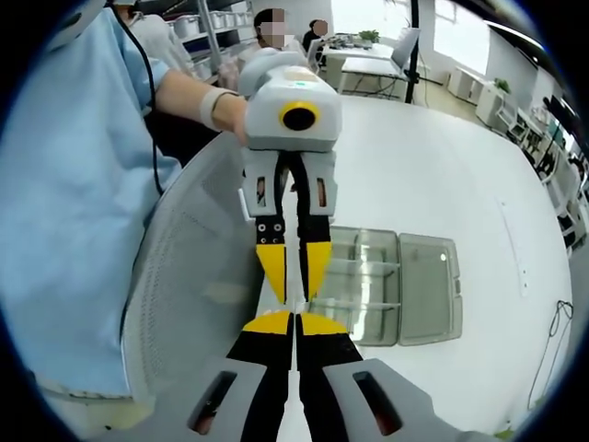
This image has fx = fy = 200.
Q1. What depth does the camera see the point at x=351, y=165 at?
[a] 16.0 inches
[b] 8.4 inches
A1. [a]

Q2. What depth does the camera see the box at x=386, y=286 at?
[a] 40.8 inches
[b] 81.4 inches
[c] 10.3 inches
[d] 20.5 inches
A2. [c]

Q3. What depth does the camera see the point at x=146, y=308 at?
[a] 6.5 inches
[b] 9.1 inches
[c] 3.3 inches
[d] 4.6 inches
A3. [a]

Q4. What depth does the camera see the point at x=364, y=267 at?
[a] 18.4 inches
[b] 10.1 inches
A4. [b]

